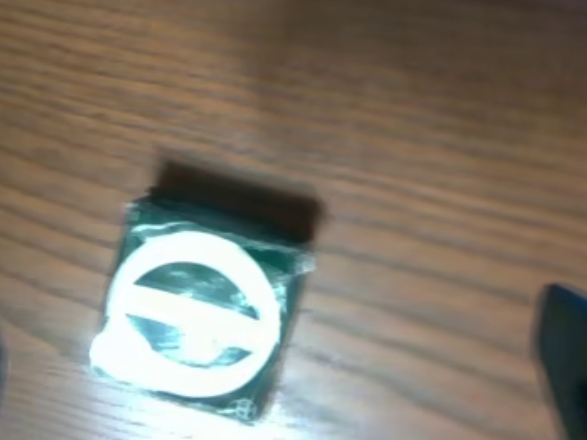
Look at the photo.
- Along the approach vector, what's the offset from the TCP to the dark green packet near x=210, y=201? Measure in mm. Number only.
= 105
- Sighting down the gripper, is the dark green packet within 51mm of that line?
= yes
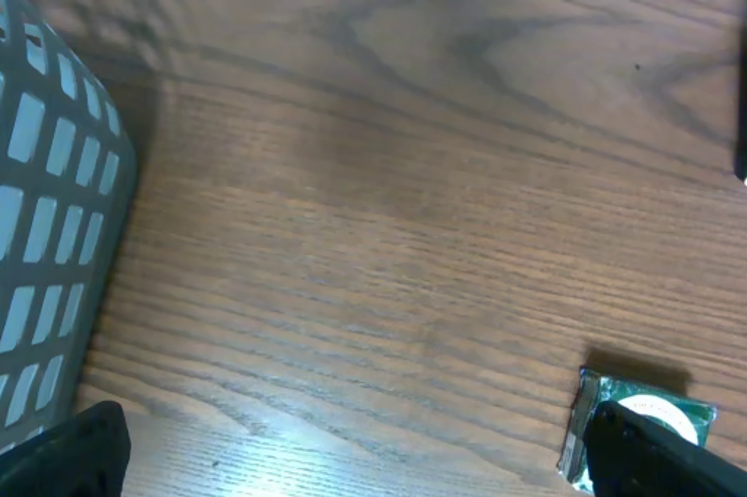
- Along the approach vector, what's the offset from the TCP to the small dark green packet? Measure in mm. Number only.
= 116
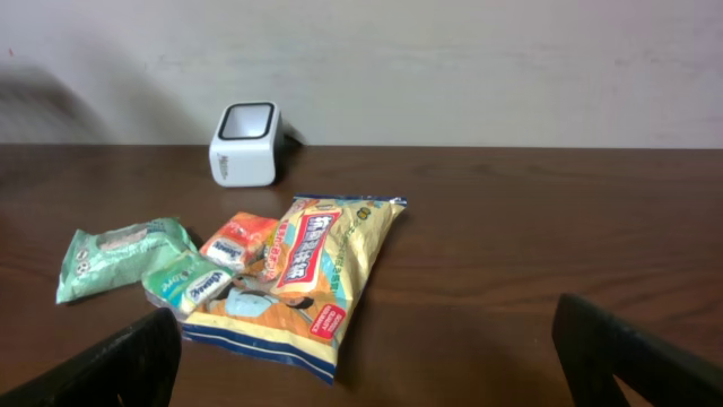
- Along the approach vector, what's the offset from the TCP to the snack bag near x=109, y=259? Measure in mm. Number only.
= 209
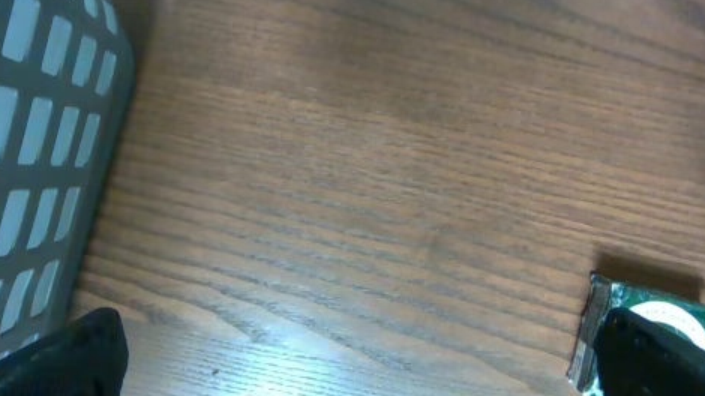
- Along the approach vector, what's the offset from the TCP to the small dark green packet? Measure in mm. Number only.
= 117
